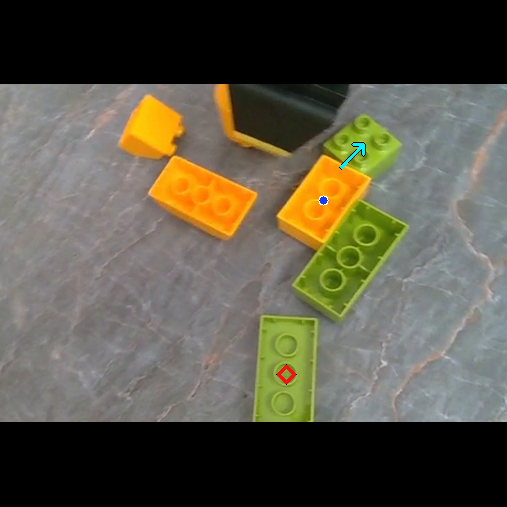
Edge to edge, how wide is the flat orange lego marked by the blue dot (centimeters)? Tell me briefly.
About 3cm, judging by the image.
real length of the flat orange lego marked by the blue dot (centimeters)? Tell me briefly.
I'd guess 5cm.
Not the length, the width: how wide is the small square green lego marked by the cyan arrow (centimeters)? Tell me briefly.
Maybe 4cm.
